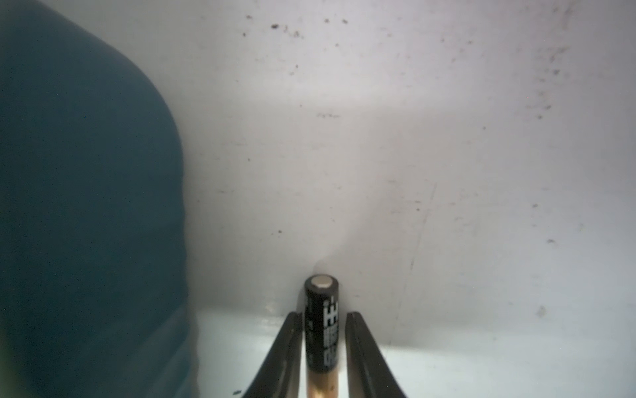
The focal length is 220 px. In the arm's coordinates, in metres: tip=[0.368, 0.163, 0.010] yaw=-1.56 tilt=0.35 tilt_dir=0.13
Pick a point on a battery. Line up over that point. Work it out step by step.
Battery: at (321, 317)
Going straight down, the gripper lands at: (320, 325)
Offset right in the image ≈ 0.000 m
Offset up in the image ≈ 0.010 m
Image right, in the arm's axes = (cos(yaw), sin(yaw)) = (cos(-1.56), sin(-1.56)) = (0.011, -1.000)
Image up, in the arm's axes = (-sin(yaw), cos(yaw)) = (1.000, 0.011)
Move = offset right × image right + offset up × image up = 0.000 × (0.011, -1.000) + 0.010 × (1.000, 0.011) = (0.010, 0.000) m
Goal = tip + move = (0.368, 0.163) + (0.010, 0.000) = (0.378, 0.163) m
Length of the move = √(0.010² + 0.000²) = 0.010 m
Lined up to begin with (within 0.02 m)? 0.010 < 0.02, so yes
